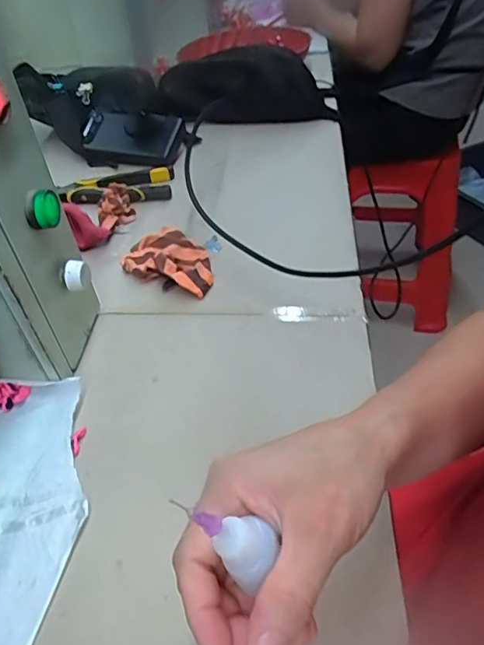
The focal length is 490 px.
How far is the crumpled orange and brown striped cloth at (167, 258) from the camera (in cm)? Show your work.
Edges: (124, 255), (212, 286)
Physical size ≈ 9.9 cm
Apparent size = √((212 − 124)² + (286 − 255)²) = 93 px
Depth = focal length × physical size / apparent size = 490 × 9.9 / 93 = 52.2 cm
